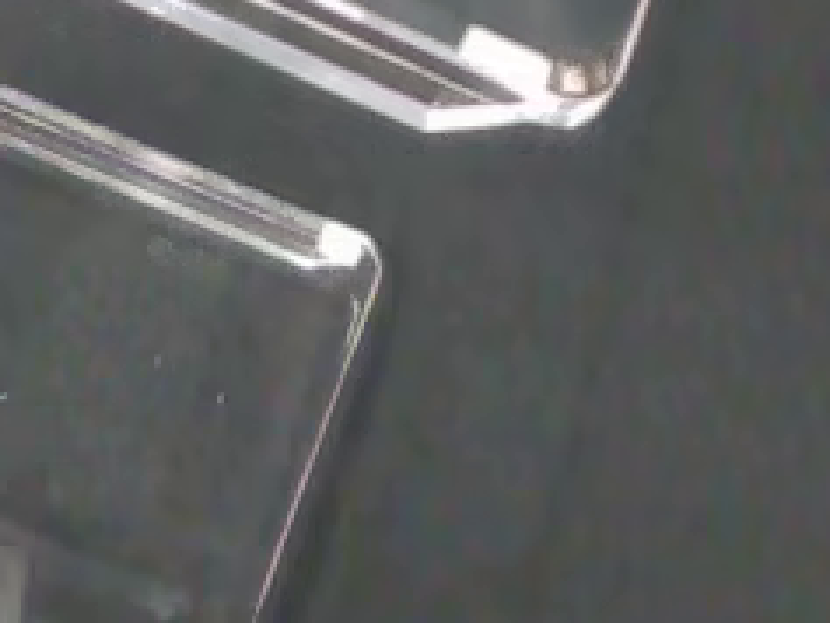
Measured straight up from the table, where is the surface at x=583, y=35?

Approximately 0.189 metres.

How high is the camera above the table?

Approximately 0.325 metres.

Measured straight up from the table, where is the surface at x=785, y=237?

Approximately 0.000 metres.

